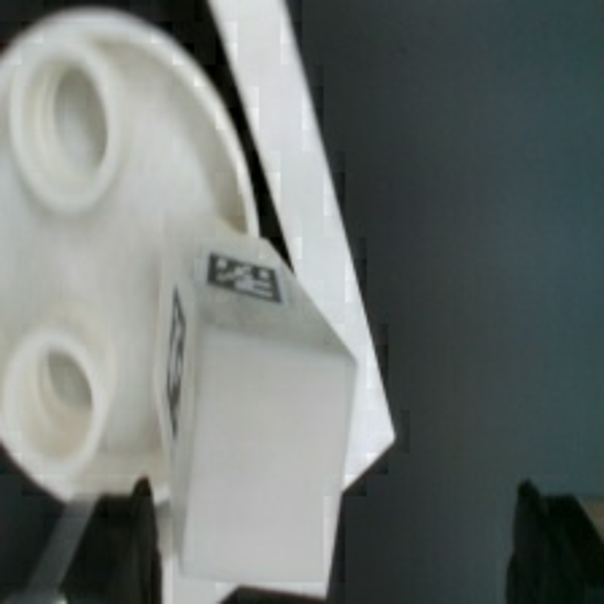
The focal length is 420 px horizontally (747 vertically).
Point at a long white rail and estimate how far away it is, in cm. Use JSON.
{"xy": [303, 190], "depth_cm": 15.0}
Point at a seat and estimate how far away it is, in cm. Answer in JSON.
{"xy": [82, 257], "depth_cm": 15.9}
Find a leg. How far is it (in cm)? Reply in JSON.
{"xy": [257, 446], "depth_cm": 9.2}
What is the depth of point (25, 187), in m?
0.148
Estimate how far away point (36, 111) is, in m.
0.141
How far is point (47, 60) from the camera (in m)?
0.135
